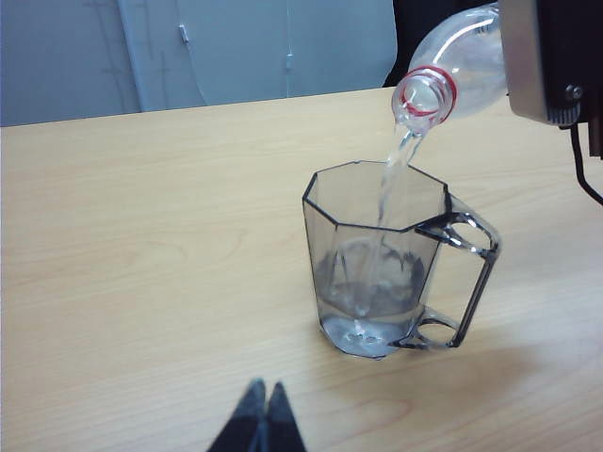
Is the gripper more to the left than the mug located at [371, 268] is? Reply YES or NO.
YES.

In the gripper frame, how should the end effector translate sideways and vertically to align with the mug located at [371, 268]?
Shift 0.041 m right and 0.049 m down.

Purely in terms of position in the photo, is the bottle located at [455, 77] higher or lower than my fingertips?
In the photo, the bottle located at [455, 77] appears higher than the fingertips.

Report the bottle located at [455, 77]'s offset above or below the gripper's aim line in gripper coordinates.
Shift 0.037 m up.

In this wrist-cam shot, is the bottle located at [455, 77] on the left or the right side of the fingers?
I'd say right.

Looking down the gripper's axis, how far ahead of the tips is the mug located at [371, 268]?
Around 0.122 m to go.

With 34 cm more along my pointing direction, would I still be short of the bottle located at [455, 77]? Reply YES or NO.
NO.

